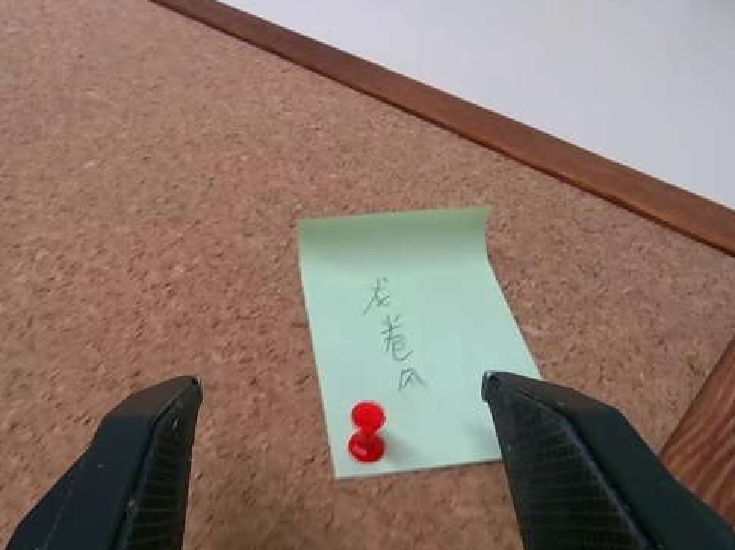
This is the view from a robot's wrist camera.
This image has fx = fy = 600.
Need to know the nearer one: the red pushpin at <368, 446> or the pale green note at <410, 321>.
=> Between the red pushpin at <368, 446> and the pale green note at <410, 321>, the one that comes first in depth is the red pushpin.
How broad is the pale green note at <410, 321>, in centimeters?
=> The pale green note at <410, 321> is roughly 5.1 cm across.
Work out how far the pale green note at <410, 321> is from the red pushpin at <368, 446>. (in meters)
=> Taking depth into account, the pale green note at <410, 321> and the red pushpin at <368, 446> are 0.039 m apart.
